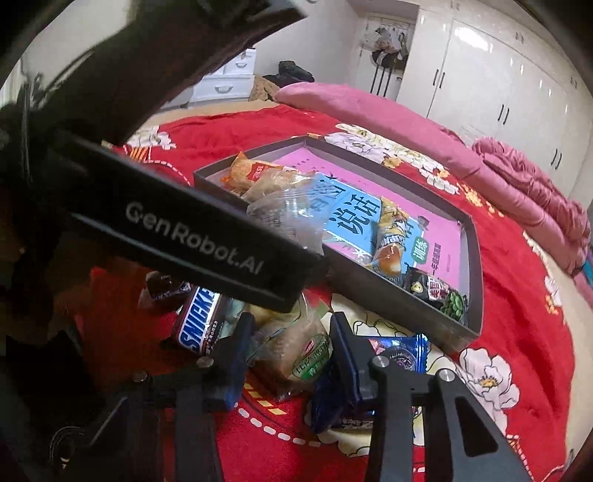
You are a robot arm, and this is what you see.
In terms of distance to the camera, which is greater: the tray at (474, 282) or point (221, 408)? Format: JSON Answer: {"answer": "tray at (474, 282)"}
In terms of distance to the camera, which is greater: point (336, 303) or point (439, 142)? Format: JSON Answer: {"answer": "point (439, 142)"}
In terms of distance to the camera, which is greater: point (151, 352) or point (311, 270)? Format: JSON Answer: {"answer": "point (151, 352)"}
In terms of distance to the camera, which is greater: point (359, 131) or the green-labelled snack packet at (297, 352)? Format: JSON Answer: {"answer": "point (359, 131)"}
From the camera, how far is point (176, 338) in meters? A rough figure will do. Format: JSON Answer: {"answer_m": 0.12}
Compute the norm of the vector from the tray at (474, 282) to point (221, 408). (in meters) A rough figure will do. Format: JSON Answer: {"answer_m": 0.24}
